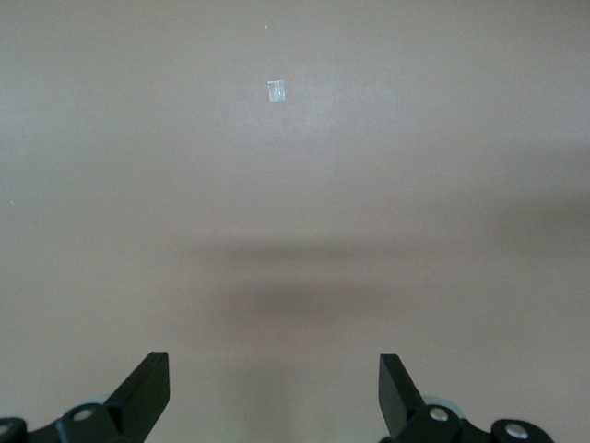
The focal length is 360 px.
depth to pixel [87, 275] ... 60.5 centimeters
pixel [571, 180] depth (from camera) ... 54.7 centimeters
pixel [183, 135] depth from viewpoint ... 55.8 centimeters
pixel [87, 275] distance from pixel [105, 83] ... 31.6 centimeters
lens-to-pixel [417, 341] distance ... 60.2 centimeters
